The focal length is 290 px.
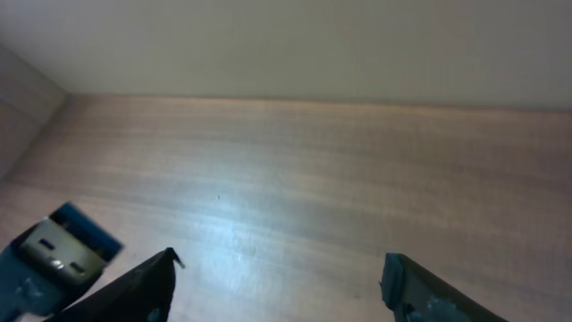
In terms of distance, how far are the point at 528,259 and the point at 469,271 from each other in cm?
5.8

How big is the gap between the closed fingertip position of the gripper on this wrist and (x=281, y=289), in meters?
0.304

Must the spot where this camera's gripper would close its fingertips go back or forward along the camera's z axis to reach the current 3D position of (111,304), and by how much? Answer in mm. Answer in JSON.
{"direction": "back", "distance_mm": 34}

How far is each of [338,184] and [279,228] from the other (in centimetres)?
10.4

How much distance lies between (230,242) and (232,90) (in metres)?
0.291

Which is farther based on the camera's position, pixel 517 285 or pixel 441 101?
pixel 441 101

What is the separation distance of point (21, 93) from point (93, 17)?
0.416m

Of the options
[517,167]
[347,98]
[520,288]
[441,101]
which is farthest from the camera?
[347,98]

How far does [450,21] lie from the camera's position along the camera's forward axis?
0.315m

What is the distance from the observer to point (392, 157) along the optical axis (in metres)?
0.407

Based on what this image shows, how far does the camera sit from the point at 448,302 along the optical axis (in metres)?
0.063

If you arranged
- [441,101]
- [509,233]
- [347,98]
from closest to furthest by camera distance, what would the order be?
[509,233] < [441,101] < [347,98]

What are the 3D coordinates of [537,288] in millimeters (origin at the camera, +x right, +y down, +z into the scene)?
(256, 129, 289)

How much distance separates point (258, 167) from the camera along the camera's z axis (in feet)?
1.559

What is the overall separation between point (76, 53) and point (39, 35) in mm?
74

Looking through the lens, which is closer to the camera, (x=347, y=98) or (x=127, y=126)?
(x=347, y=98)

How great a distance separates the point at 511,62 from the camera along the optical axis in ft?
1.093

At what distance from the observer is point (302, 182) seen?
1.429ft

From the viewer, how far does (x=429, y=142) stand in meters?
0.400

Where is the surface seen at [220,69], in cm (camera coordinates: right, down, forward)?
(-11.2, -16.3, 51.9)

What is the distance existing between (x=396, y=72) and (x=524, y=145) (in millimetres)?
181

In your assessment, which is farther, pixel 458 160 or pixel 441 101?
pixel 441 101

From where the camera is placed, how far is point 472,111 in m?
0.400

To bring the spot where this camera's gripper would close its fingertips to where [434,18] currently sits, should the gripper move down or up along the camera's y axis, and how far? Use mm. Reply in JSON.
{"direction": "up", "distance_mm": 191}

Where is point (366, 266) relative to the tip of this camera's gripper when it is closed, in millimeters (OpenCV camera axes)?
(102, 94, 255)

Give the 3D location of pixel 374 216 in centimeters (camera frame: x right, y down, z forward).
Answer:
(11.8, 7.3, 37.6)

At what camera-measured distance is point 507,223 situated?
1.061ft
